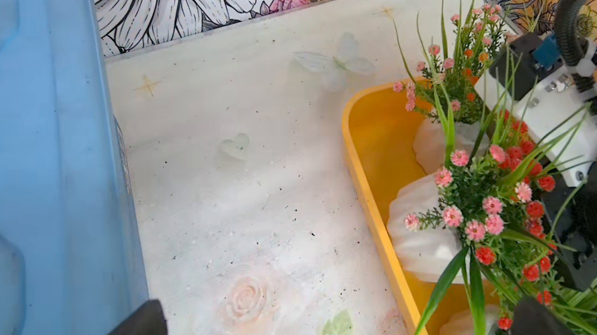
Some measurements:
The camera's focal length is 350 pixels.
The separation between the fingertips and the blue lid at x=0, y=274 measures 180 millimeters.
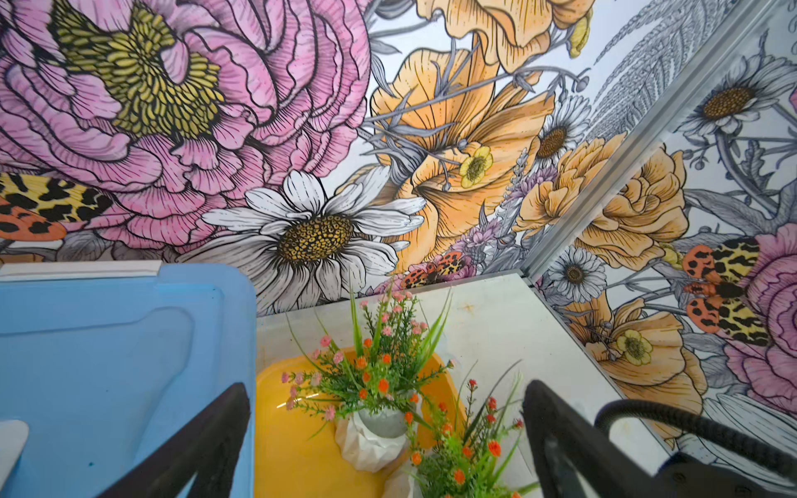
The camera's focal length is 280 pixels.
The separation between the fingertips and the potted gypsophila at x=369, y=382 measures 179 millimeters.
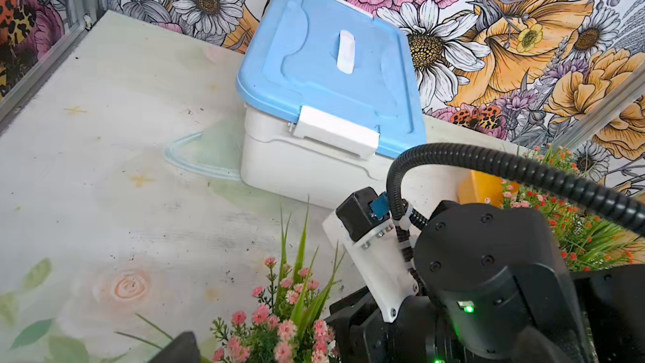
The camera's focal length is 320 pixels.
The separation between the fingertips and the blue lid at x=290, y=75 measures 325 millimeters.
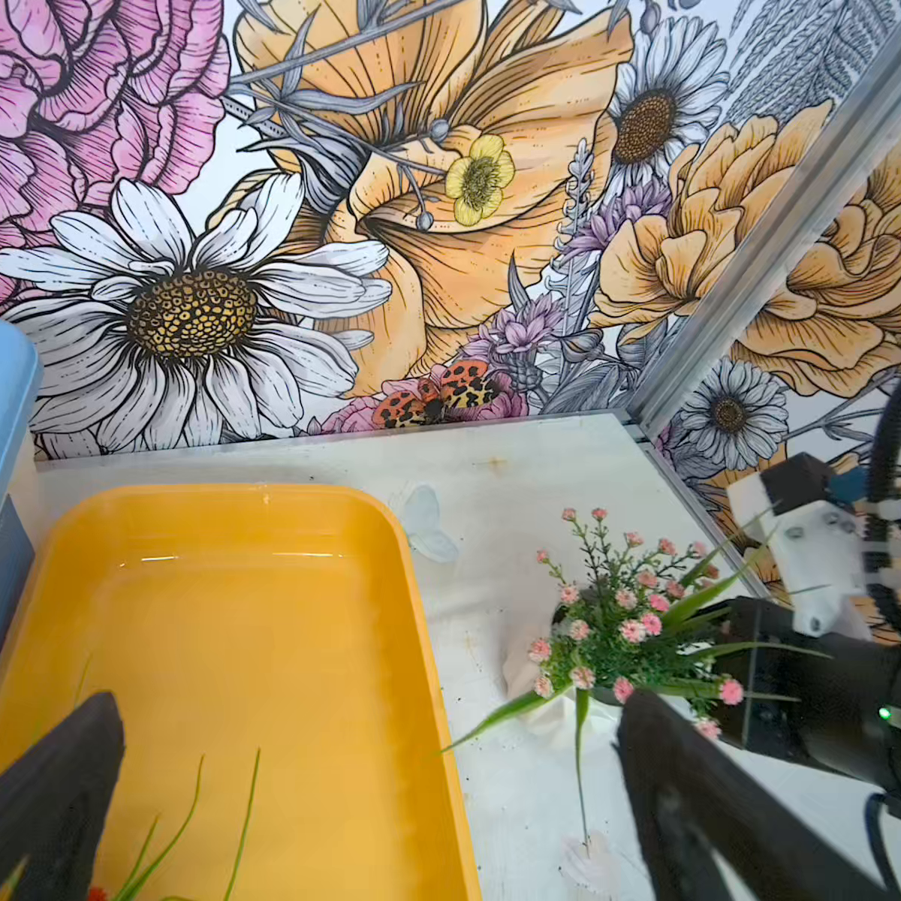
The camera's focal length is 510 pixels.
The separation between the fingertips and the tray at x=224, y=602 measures 330 millimeters.
